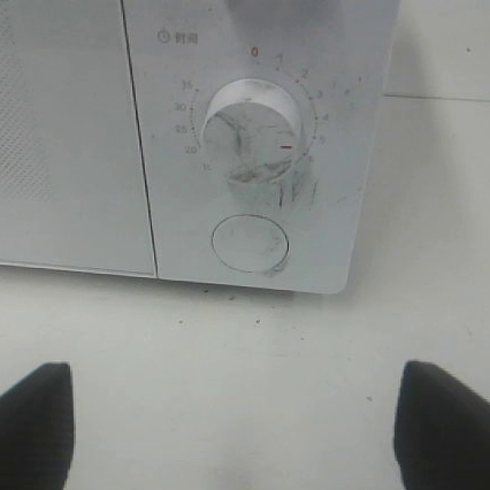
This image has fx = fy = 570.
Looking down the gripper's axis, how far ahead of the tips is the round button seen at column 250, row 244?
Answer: 14.6 centimeters
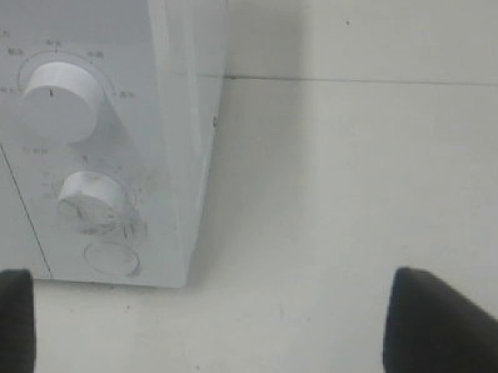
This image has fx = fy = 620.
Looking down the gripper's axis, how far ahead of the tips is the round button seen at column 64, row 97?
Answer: 17.9 centimeters
